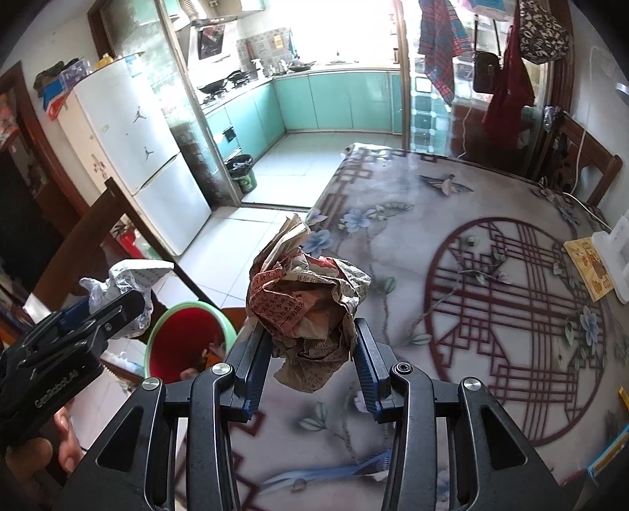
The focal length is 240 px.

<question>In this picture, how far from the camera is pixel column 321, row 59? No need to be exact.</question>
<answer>7 ft</answer>
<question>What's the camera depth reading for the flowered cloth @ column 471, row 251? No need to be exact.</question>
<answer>1 ft</answer>
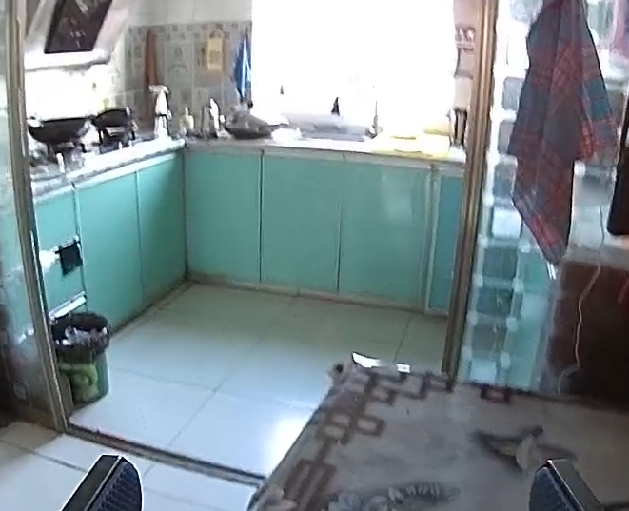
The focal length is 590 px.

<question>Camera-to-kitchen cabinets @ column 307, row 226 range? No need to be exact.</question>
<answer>10 ft</answer>
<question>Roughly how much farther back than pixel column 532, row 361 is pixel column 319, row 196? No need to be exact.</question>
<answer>5 ft</answer>
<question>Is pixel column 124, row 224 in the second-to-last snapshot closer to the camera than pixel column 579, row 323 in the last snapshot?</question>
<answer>Nope</answer>
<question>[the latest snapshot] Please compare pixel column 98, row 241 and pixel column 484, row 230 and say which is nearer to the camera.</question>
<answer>Pixel column 484, row 230</answer>
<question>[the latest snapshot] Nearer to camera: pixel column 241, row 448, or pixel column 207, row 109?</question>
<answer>Pixel column 241, row 448</answer>
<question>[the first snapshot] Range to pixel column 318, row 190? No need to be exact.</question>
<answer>6 ft</answer>
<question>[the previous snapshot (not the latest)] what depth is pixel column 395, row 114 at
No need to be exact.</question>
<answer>7 ft</answer>
